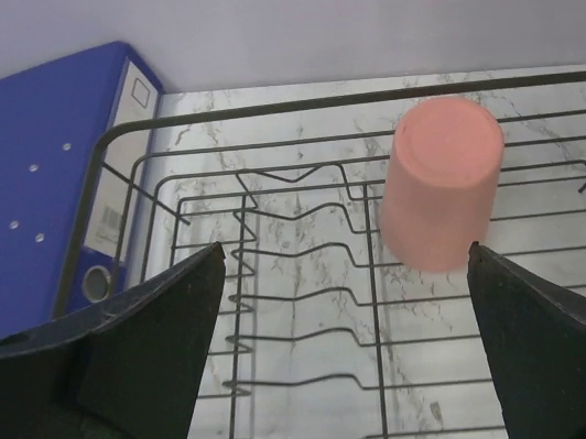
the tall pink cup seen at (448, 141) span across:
6.3 centimetres
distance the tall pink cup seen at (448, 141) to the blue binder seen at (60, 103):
36.4 centimetres
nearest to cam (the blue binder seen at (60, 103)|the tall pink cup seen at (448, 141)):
The tall pink cup
